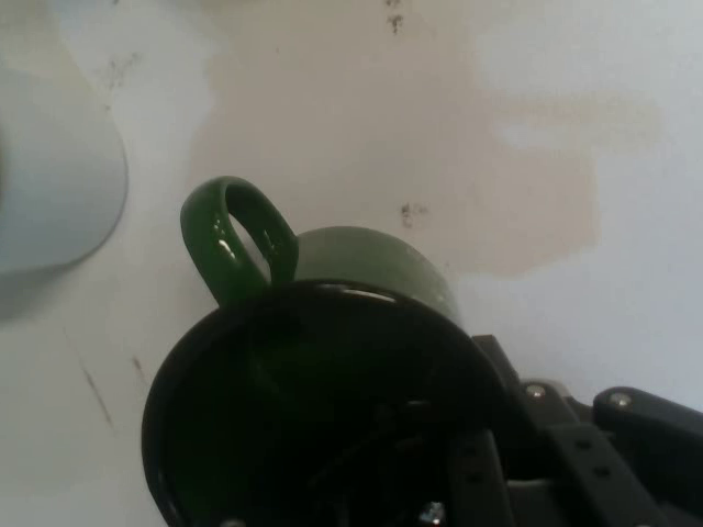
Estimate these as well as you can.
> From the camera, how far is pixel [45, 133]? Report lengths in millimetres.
Its depth is about 232mm.
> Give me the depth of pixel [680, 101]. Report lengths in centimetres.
It's about 23.3cm away.
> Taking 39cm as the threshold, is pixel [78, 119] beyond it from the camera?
Nope.
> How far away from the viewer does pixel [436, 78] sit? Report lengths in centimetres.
25.1cm from the camera.
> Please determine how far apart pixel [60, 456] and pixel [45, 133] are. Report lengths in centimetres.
Just about 15.4cm.
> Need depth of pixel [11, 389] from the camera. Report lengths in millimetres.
I'd say 308mm.
